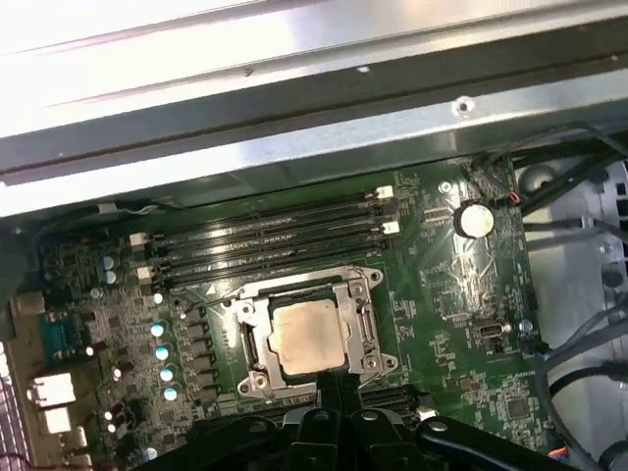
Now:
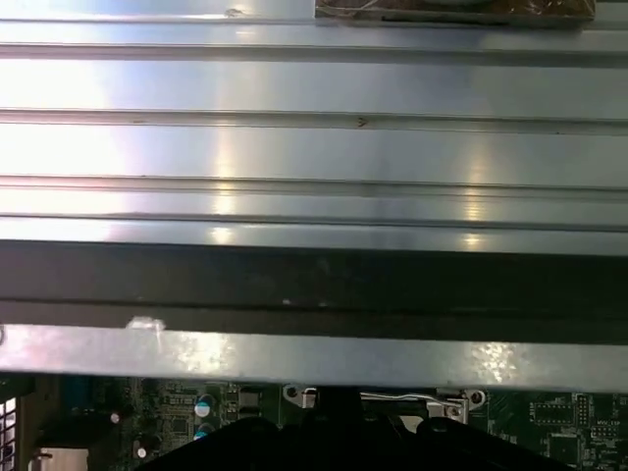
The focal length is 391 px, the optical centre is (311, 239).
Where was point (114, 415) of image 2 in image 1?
[89, 349]
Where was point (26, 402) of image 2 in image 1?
[12, 347]
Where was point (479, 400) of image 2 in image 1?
[378, 277]
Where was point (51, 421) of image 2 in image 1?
[39, 362]
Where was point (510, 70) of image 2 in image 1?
out of view
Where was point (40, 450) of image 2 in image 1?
[34, 381]
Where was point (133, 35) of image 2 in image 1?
[33, 38]
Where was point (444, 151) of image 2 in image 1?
hidden
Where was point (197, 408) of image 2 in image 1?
[153, 329]
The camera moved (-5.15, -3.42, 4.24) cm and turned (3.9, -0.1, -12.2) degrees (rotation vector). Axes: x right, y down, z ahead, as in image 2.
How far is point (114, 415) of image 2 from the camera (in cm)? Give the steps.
In image 1: (89, 349)
Lens distortion: small
With the camera's turn undone = (89, 349) rotated by (-3.9, 0.1, 12.2) degrees = (65, 327)
Shift in y = 327 - 415 = -88 px
Pixels from centre = 327 - 239 = 88 px
Depth = (focal length * move down - pixels from centre * move ahead) / shift = (391 * (-3.42) - 88 * 4.24) / (-88) = (-1337.22 - 373.12) / (-88) = -1710.34 / (-88) = 19.4 cm
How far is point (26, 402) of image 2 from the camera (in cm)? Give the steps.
In image 1: (12, 347)
Lens distortion: small
With the camera's turn undone = (12, 347) rotated by (-3.9, 0.1, 12.2) degrees = (-11, 309)
Shift in y = 309 - 402 = -93 px
Pixels from centre = 309 - 239 = 70 px
Depth = (focal length * move down - pixels from centre * move ahead) / shift = (391 * (-3.42) - 70 * 4.24) / (-93) = (-1337.22 - 296.8) / (-93) = -1634.02 / (-93) = 17.6 cm
